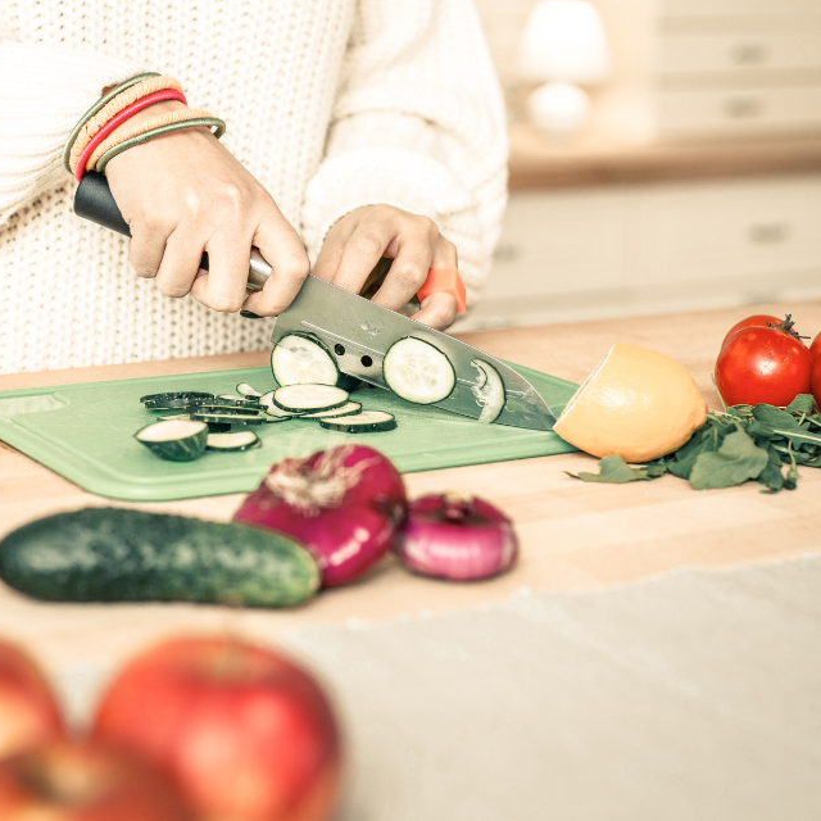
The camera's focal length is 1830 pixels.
Would the kitchen knife go between two walls 0.02 m apart?
Answer:
no
Please tell me how long the sliced cucumber pile seen at (255, 408) is. Give it in meters. Round it.
Answer:
0.15 m
How long would a straight line from the whole cucumber seen at (154, 559) to the red onion seen at (332, 507) be (meters)? Round it.
Answer:
0.09 m
How long is the kitchen knife at its longest point (meters)? Round it.
Answer:
0.32 m
Please identify which of the sliced cucumber pile seen at (255, 408) and the red onion seen at (332, 507) is nearest the camera.
Answer:
the red onion
How wide does the hand have to open to take the red onion seen at (332, 507) (meters)? Round it.
Answer:
0.07 m
For a two-finger grasp, how wide is the half lemon (meters)? Round it.
Answer:
0.07 m
Which object lies further away from the lens, the half lemon or the whole cucumber?
Answer:
the half lemon
